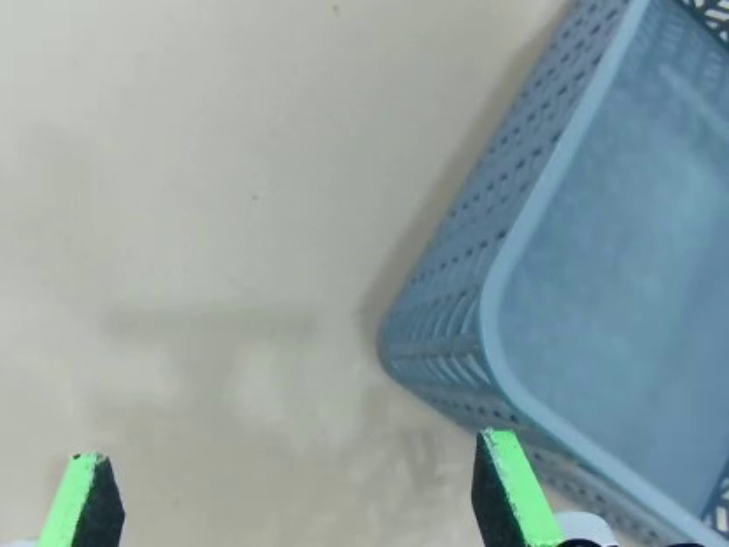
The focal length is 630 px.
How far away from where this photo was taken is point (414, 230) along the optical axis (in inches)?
10.48

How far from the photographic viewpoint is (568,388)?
0.270 metres

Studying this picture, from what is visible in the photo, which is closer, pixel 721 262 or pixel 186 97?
pixel 186 97

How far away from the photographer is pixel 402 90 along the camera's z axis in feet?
0.901

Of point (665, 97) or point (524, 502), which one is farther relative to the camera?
point (665, 97)

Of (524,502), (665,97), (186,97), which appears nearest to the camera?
(524,502)

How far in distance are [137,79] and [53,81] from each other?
0.120 ft

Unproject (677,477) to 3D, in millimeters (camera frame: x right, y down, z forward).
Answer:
(157, 100, 280)

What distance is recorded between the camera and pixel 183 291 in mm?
239

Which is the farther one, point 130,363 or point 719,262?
point 719,262

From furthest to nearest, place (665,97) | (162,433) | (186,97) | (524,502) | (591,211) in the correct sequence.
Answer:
(665,97), (591,211), (186,97), (162,433), (524,502)

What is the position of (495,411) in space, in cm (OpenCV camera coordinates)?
(3.6, 3.8, 17.1)

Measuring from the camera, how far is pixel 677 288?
294 mm

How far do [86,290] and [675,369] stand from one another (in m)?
0.271

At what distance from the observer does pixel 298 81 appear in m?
0.263

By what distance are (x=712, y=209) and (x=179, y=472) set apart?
0.962 feet

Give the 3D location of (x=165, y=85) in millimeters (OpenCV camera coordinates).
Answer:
(-82, -79, 248)

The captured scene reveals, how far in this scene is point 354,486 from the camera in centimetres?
24.5

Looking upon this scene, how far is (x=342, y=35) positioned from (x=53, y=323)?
0.568 ft

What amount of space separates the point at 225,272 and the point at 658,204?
0.213 meters

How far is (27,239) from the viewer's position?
226 millimetres

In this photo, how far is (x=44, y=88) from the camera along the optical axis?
0.771 feet

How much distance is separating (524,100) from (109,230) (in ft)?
0.573
